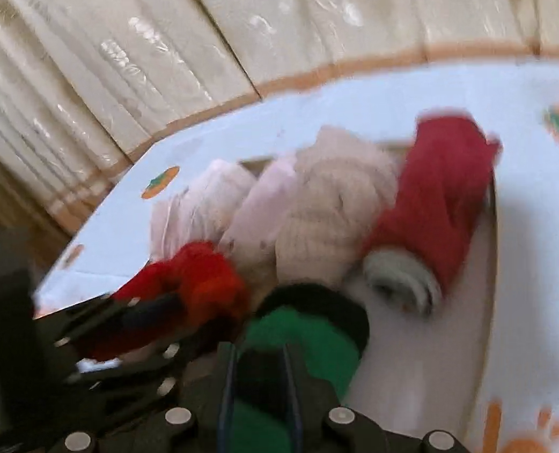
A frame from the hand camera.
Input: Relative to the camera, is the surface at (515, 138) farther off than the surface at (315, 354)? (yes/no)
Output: Yes
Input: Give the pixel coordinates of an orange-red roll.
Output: (208, 279)
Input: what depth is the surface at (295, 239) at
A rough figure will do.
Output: The distance between the lens and the surface at (295, 239) is 23 centimetres.
